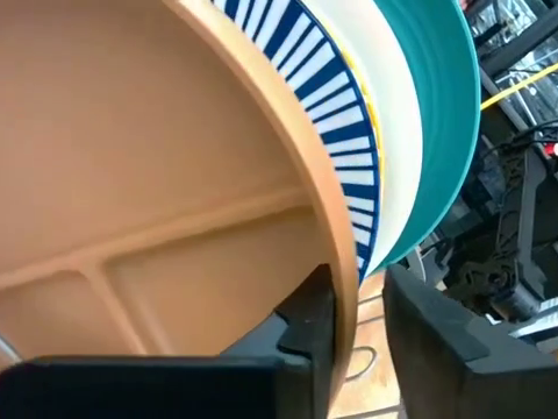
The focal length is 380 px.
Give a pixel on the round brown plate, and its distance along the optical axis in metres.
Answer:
(115, 175), 0.119 metres

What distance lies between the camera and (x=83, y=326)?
141 mm

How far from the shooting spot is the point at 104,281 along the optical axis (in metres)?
0.133

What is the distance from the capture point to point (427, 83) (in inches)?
8.42

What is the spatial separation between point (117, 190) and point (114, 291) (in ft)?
0.122

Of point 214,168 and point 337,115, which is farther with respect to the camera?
point 337,115

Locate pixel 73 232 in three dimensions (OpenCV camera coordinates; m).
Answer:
(-0.067, 0.007, 0.129)

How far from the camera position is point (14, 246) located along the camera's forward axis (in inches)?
5.36

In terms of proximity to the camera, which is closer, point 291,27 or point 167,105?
point 167,105

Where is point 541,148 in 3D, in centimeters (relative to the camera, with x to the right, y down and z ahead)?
(42.1, -9.8, 56.3)

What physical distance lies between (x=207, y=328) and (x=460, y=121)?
0.602 feet

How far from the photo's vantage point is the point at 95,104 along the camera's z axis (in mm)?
113

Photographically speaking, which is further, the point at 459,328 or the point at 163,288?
the point at 163,288

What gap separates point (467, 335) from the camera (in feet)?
0.197

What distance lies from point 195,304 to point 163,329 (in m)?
0.018

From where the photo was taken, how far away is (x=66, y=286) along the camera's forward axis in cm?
13.7

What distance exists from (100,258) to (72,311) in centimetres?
2.6

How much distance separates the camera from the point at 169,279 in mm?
128
